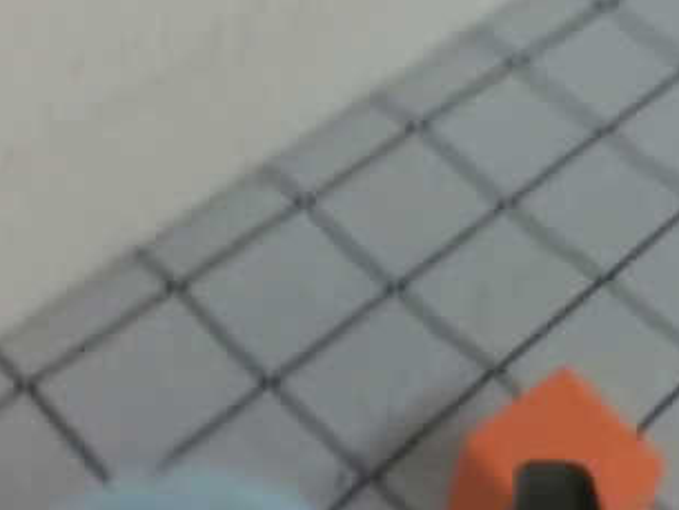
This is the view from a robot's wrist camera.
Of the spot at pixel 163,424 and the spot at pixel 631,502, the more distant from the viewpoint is the spot at pixel 163,424.
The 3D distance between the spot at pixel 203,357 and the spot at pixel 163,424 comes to 3 cm.
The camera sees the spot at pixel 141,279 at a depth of 47 cm.
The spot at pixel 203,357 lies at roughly 45 cm from the camera.
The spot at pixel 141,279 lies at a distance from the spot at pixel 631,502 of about 19 cm.
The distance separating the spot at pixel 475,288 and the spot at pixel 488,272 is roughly 1 cm.
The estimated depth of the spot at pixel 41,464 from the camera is 42 cm.
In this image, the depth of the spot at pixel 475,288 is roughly 48 cm.
